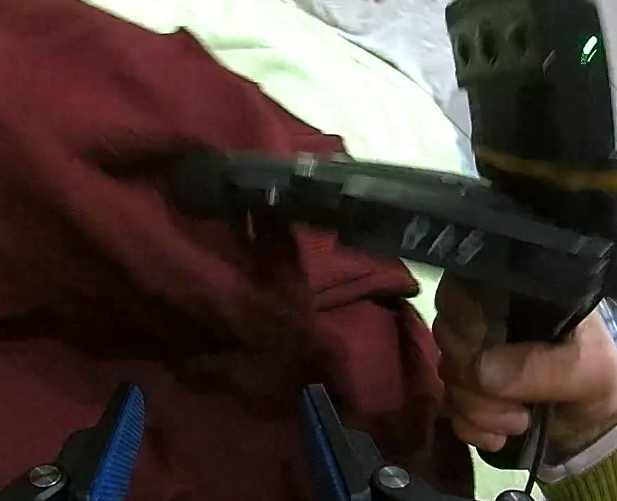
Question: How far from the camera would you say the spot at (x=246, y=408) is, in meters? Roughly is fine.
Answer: Around 0.18 m.

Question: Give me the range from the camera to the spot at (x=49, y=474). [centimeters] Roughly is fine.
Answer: Around 6 cm.

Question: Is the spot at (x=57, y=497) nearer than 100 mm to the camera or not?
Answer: Yes.

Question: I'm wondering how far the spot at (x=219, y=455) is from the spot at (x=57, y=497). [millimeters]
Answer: Around 106 mm.

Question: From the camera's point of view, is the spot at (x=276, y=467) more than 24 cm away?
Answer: No.

